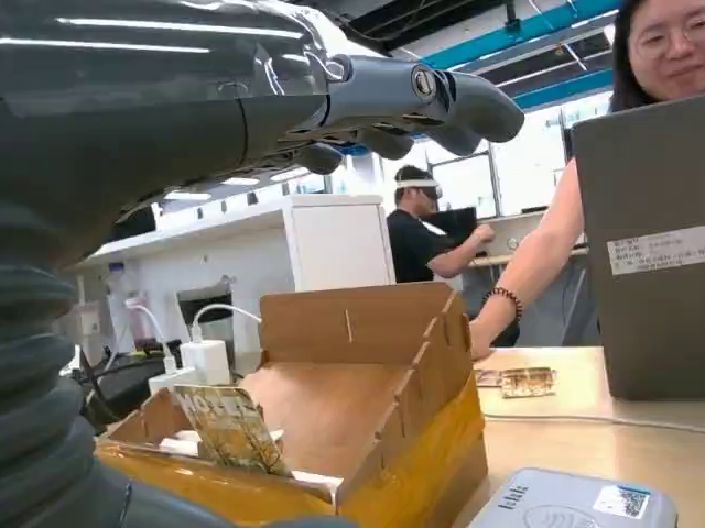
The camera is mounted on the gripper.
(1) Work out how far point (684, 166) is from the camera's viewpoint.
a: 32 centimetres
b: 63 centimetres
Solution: a
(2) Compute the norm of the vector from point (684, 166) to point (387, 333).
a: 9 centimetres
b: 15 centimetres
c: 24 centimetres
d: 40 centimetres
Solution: c
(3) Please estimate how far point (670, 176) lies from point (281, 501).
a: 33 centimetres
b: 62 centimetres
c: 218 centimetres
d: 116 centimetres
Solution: a
